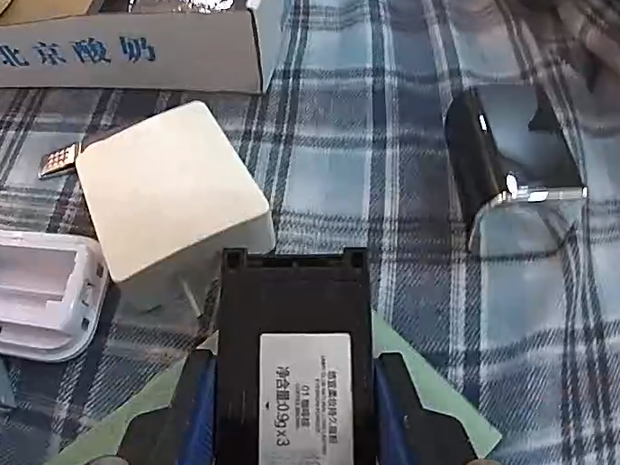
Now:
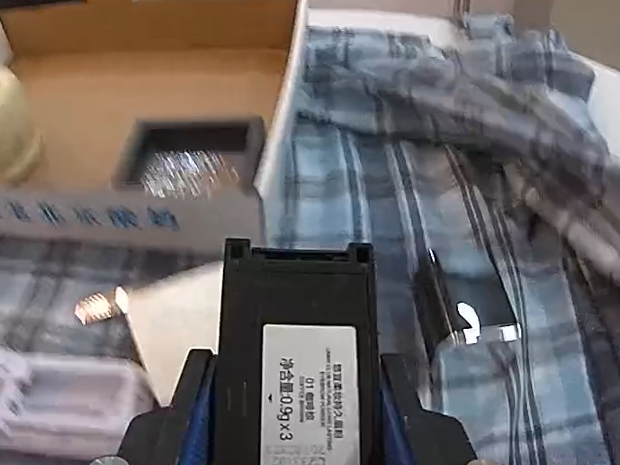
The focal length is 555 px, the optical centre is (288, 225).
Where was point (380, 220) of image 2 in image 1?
[408, 56]
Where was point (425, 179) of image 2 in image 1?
[463, 14]
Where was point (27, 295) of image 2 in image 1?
out of view
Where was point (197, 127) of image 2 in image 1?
out of view
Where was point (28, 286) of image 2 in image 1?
out of view
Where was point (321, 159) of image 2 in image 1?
out of view
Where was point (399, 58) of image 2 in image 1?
out of view
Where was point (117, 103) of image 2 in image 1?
out of view
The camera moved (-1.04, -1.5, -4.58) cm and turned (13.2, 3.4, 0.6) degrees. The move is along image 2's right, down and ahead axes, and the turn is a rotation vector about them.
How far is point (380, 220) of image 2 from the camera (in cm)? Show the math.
Same point in image 1: (408, 56)
Lens distortion: too large to triangulate
Estimated depth ~ 25.8 cm
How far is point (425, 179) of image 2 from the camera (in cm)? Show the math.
Same point in image 1: (463, 14)
Lens distortion: too large to triangulate
Estimated depth ~ 27.6 cm
